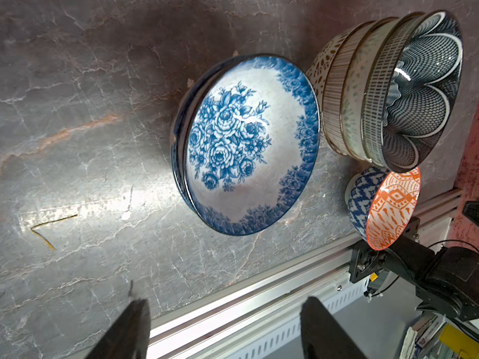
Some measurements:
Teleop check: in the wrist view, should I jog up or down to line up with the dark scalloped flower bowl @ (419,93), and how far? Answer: up by 31 mm
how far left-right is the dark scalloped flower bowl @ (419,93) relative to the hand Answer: right by 182 mm
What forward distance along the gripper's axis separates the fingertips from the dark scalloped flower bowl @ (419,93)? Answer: 182 mm
